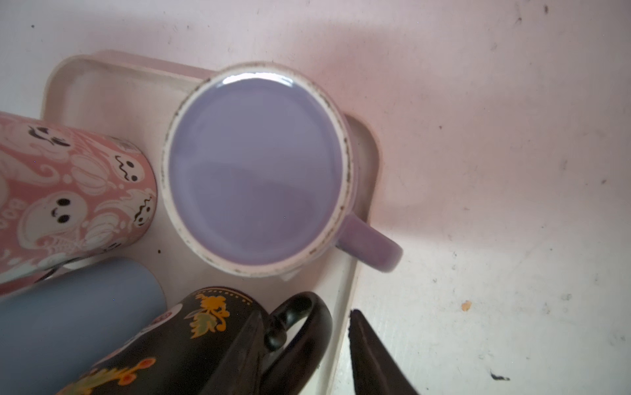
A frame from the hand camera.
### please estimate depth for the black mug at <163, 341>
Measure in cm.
11.1cm

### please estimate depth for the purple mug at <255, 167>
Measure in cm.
8.4cm

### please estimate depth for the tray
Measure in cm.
18.2cm

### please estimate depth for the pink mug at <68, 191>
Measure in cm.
12.0cm

